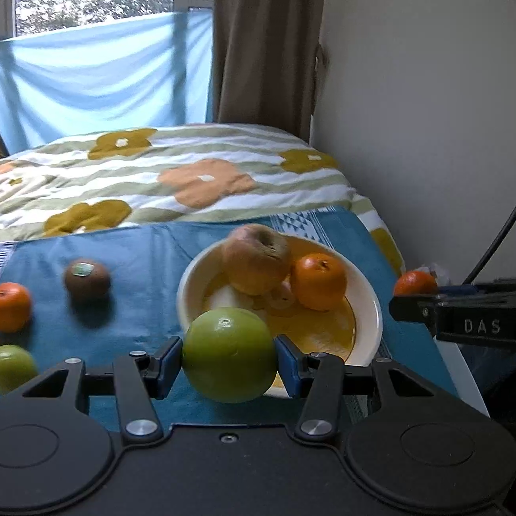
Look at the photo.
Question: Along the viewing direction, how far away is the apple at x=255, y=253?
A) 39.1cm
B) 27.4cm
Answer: B) 27.4cm

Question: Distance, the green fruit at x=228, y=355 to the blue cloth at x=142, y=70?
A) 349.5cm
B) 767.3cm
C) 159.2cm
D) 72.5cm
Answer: C) 159.2cm

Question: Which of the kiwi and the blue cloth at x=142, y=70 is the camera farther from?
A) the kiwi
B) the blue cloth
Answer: B) the blue cloth

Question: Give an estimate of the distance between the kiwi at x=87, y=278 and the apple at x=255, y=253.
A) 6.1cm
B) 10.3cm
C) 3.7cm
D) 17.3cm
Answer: D) 17.3cm

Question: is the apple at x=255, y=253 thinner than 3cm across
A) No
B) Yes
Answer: A) No

